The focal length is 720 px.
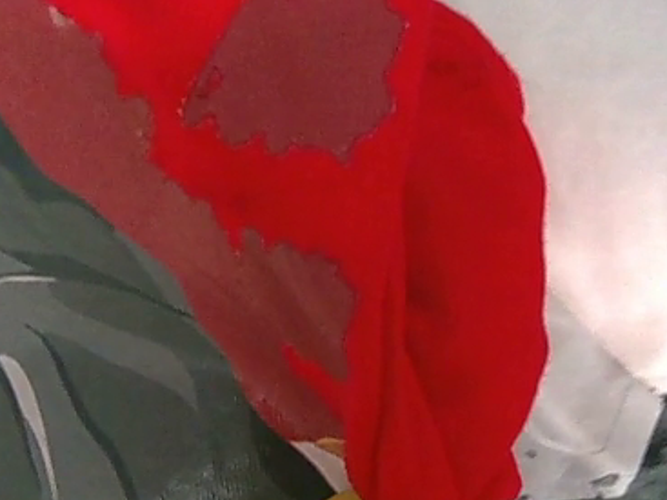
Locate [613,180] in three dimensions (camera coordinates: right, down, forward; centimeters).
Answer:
(6.3, -1.5, 15.5)

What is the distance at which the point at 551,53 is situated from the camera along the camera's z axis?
16.3 cm

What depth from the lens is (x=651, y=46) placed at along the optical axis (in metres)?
0.162

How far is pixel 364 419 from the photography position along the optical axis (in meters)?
0.073

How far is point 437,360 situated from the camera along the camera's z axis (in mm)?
77

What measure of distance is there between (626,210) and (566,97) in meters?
0.029

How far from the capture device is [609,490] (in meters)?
0.167

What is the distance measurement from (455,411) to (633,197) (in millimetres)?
99

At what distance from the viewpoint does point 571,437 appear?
166 mm

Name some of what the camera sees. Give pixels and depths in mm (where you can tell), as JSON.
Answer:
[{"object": "white shirt", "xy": [624, 186], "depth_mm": 154}, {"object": "red t-shirt", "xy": [371, 186]}]

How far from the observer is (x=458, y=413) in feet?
0.252

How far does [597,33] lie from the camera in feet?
0.537

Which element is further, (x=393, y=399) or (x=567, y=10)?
(x=567, y=10)

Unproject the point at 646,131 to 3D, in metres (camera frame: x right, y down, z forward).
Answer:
(0.070, -0.027, 0.155)

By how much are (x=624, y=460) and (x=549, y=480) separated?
19 mm
